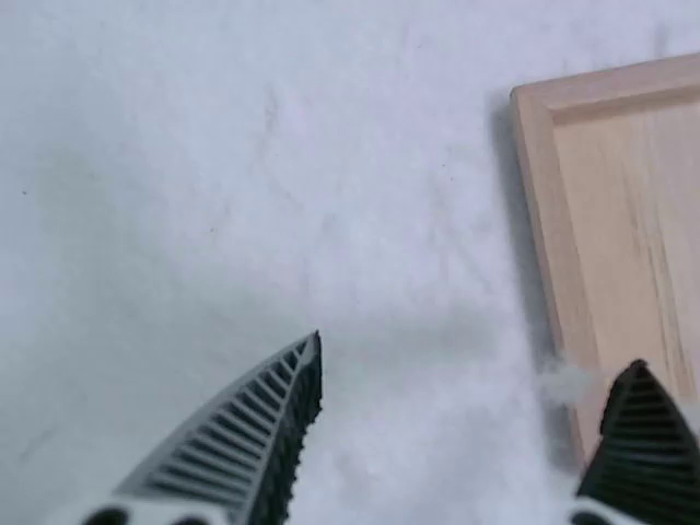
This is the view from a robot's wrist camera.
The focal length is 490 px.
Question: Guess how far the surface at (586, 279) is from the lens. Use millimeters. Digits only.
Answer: 142

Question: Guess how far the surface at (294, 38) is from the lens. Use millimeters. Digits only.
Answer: 160

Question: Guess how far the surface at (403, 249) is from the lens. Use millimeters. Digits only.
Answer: 151

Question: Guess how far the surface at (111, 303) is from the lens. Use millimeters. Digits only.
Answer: 161

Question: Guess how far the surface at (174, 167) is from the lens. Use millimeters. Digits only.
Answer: 162

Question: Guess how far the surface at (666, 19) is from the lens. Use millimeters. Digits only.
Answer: 146

